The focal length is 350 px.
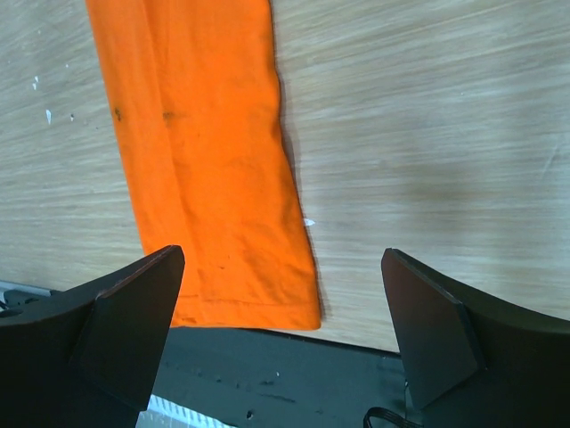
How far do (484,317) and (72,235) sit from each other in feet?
1.538

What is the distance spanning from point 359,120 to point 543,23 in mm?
103

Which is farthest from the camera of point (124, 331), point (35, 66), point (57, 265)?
point (57, 265)

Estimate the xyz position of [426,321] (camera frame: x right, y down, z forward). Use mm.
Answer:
(41, 32, 102)

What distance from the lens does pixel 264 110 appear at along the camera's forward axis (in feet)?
0.829

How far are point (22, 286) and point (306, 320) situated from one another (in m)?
0.495

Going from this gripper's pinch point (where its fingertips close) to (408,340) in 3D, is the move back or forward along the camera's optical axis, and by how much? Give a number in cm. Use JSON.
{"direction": "back", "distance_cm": 3.2}

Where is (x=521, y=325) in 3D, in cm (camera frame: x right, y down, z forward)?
(4.5, 2.1, 6.6)

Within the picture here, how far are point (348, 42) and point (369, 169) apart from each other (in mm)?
82

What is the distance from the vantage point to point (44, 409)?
2.75 inches

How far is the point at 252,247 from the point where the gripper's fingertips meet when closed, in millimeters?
136

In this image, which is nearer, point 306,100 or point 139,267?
point 139,267

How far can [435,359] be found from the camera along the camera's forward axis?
0.096m

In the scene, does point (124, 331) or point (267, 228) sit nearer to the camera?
point (124, 331)

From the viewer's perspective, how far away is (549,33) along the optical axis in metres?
0.171

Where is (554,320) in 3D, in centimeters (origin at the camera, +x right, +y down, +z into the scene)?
(5.6, 2.2, 7.2)

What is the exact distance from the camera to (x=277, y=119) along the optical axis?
0.251 metres

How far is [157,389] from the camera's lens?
1.290 ft

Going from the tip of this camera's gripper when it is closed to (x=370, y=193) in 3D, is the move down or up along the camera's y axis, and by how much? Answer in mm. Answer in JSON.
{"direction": "up", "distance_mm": 31}

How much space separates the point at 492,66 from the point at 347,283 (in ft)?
0.527

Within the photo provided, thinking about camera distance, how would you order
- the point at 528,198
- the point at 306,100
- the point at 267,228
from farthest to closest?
the point at 267,228, the point at 306,100, the point at 528,198

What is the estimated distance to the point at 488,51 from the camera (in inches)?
7.26

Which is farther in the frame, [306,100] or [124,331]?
[306,100]

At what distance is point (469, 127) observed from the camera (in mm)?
196

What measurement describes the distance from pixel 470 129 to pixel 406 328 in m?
0.132

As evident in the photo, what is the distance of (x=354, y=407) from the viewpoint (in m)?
0.266

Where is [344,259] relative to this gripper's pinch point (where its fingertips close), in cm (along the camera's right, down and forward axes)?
(4.4, 1.5, 10.1)
